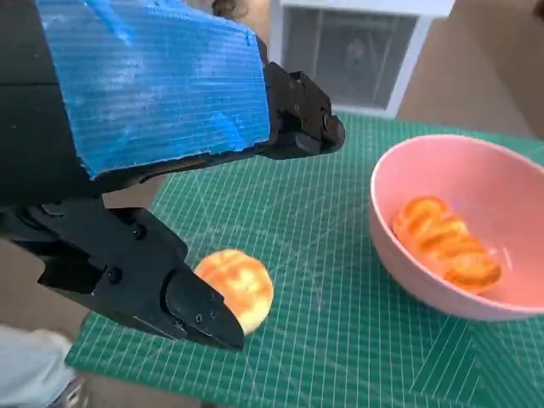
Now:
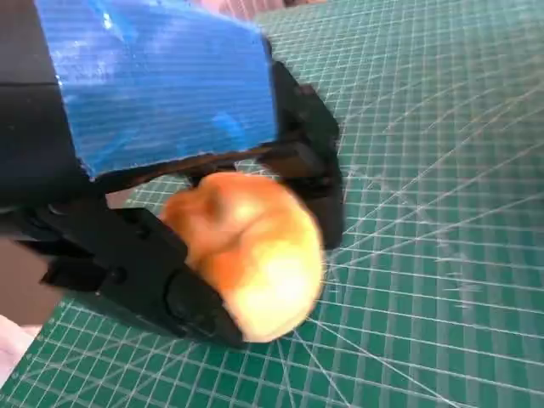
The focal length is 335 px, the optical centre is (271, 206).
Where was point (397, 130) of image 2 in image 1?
[299, 216]
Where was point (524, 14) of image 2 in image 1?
[370, 155]
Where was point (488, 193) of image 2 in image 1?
[335, 259]
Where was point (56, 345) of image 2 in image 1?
[103, 327]
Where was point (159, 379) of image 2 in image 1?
[175, 344]
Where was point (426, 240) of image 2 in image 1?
[306, 280]
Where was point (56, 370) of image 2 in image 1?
[107, 341]
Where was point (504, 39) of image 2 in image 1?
[358, 169]
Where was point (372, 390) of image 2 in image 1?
[278, 345]
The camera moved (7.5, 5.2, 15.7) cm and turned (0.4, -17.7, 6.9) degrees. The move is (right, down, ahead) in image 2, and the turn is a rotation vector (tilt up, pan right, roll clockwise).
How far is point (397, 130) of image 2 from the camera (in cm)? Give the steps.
In image 1: (299, 216)
Lens distortion: small
Without the rotation = (299, 216) rotated by (-0.4, 17.7, -6.9) degrees = (411, 209)
Disparity in y = 209 − 130 = 79 px
Pixels from centre = 209 − 206 = 3 px
Depth = (focal length × move down − pixels from centre × move ahead) ÷ disparity = (335 × 5.2 − 3 × 15.7) ÷ 79 = (1742 − 47.1) ÷ 79 = 1694.9 ÷ 79 = 21.5 cm
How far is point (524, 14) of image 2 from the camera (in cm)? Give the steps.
In image 1: (370, 155)
Lens distortion: small
Without the rotation = (370, 155) rotated by (-0.4, 17.7, -6.9) degrees = (489, 130)
Disparity in y = 130 − 14 = 116 px
Pixels from centre = 130 − 206 = -76 px
Depth = (focal length × move down − pixels from centre × move ahead) ÷ disparity = (335 × 5.2 − (-76) × 15.7) ÷ 116 = (1742 − (-1193.2)) ÷ 116 = 2935.2 ÷ 116 = 25.3 cm
